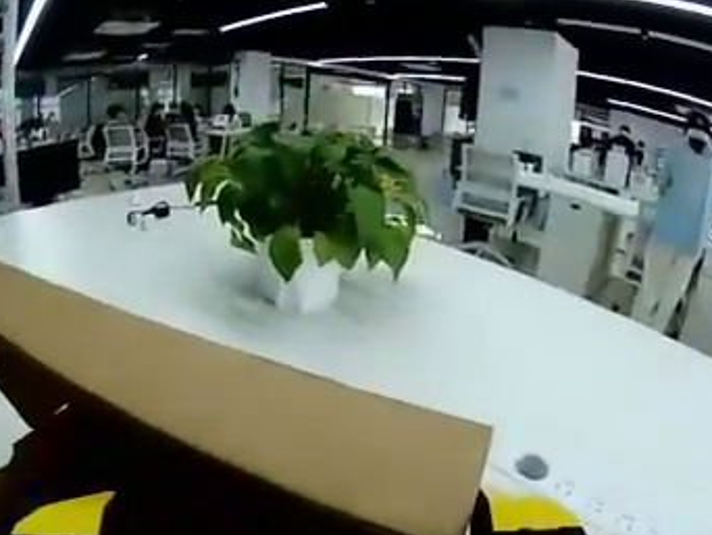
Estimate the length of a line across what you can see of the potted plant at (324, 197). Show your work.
Physical size ≈ 25.0 cm
Opposite edges: (254, 253), (383, 151)
Apparent size = √((383 − 254)² + (253 − 151)²) = 164 px
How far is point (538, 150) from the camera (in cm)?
441.1
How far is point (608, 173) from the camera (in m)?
3.839
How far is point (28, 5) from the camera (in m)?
3.485
